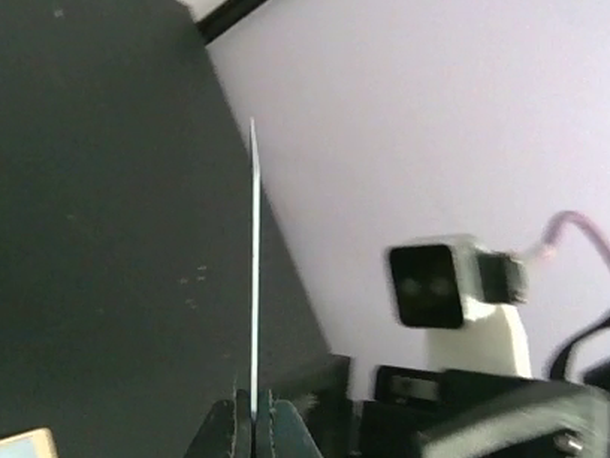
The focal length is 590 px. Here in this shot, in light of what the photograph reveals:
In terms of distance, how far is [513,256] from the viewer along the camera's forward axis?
27.6 centimetres

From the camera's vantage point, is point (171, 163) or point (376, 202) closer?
point (171, 163)

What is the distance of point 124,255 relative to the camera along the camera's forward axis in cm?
51.1

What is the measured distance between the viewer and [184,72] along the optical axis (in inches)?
30.40

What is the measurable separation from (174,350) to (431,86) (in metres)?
0.508

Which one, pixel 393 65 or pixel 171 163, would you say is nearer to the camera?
pixel 171 163

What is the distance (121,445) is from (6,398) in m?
0.097

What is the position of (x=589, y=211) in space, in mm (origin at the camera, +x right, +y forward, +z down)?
(334, 723, -21)

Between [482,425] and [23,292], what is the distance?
1.072 feet

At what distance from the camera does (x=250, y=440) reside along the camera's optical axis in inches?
3.03

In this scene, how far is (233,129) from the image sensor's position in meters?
0.821

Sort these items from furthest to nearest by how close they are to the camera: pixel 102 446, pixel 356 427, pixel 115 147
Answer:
1. pixel 115 147
2. pixel 102 446
3. pixel 356 427

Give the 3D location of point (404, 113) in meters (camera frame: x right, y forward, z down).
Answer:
(0.135, 0.821, -0.159)

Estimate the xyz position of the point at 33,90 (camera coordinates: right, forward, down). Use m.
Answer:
(-0.241, 0.499, -0.123)

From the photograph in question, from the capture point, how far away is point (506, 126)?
766 mm

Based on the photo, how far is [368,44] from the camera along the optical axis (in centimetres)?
84.6

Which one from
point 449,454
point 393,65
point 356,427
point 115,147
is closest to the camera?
point 449,454

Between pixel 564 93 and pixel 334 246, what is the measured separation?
352 mm

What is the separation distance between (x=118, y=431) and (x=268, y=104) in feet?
1.983

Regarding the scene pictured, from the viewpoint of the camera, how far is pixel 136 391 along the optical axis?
45.1 centimetres

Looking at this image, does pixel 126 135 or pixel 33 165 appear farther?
pixel 126 135

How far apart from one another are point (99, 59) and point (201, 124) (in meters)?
0.167

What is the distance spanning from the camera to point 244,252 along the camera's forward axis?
69.5 cm
